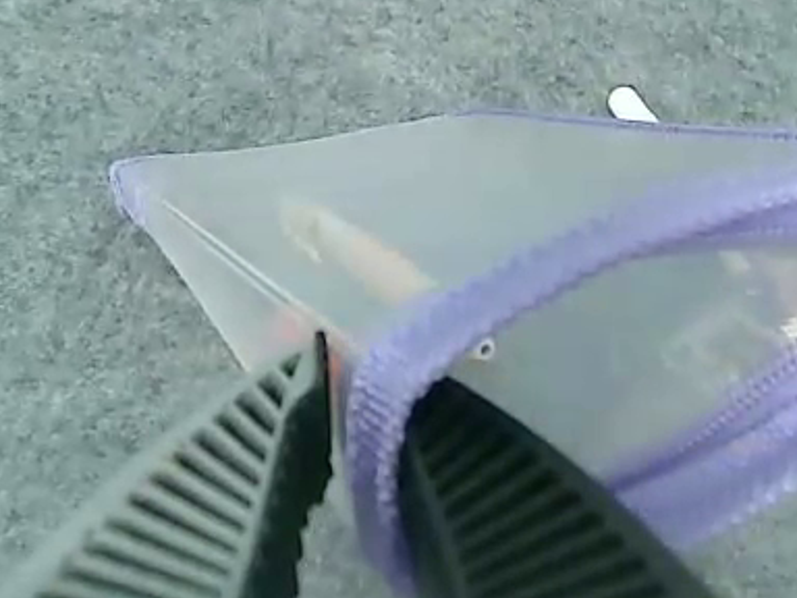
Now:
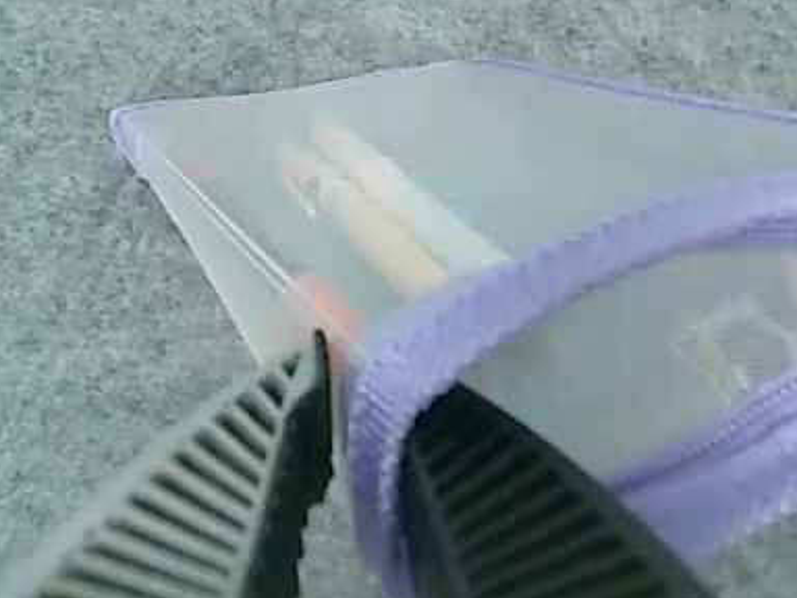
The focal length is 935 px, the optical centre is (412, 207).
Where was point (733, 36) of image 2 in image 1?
[718, 84]
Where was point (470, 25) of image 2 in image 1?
[461, 72]
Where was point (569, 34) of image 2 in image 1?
[558, 80]
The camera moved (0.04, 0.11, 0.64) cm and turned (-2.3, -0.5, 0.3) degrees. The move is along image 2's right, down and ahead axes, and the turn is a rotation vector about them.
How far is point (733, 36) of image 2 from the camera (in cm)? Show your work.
In image 1: (718, 84)
Lens distortion: small
Corrected for the turn = (718, 84) rotated by (2.3, 0.5, -0.3) degrees = (728, 44)
Disparity in y = 44 - 36 = 8 px, too small to triangulate
Estimated depth: about 36.8 cm
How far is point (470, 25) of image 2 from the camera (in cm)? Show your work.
In image 1: (461, 72)
Lens distortion: small
Corrected for the turn = (461, 72) rotated by (2.3, 0.5, -0.3) degrees = (469, 33)
Disparity in y = 33 - 25 = 8 px, too small to triangulate
Estimated depth: about 33.7 cm
